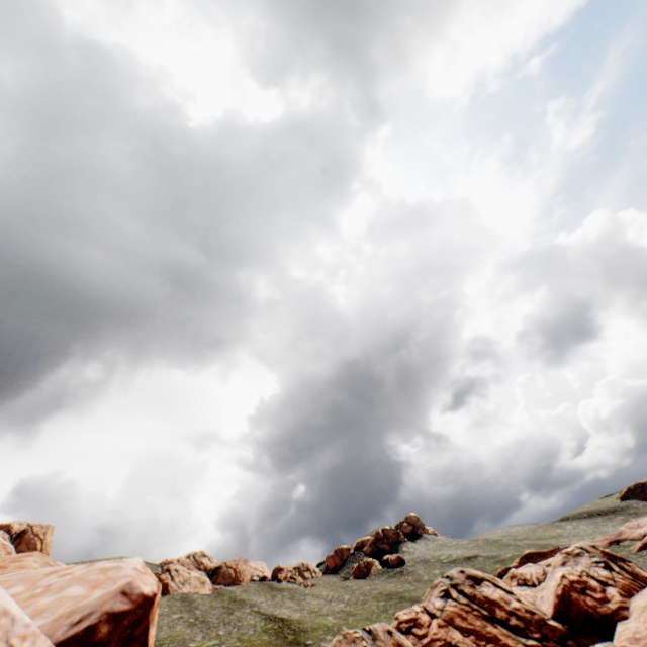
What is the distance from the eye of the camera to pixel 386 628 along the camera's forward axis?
2894 cm

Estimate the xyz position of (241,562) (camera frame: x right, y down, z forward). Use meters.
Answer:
(-19.71, 57.18, 77.38)

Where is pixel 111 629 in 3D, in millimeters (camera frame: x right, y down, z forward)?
(-5989, 8648, 9148)

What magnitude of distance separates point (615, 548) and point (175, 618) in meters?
73.6

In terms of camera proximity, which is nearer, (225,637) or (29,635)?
(29,635)

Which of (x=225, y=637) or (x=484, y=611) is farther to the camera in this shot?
(x=225, y=637)

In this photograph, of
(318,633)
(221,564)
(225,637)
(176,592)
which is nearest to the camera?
(318,633)

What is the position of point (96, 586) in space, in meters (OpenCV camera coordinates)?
(-7.10, 8.24, 10.12)

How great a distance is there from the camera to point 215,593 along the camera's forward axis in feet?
217

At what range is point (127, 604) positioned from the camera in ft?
32.2

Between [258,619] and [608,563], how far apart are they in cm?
4975

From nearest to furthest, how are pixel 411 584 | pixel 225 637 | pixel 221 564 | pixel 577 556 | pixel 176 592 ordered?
pixel 577 556 < pixel 225 637 < pixel 411 584 < pixel 176 592 < pixel 221 564

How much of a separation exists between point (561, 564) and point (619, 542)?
93.5 ft

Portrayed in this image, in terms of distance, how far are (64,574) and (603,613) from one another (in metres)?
45.3

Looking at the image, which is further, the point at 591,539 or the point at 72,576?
the point at 591,539

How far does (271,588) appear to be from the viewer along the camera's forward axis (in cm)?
6731

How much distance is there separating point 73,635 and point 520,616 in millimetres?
41058

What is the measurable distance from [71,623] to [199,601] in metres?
72.0

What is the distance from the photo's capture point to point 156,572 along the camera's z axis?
70688 mm

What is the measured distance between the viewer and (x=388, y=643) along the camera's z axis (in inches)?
1085

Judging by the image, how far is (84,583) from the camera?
10336 millimetres

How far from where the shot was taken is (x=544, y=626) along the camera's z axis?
31219 mm

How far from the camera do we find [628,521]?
65.5 metres
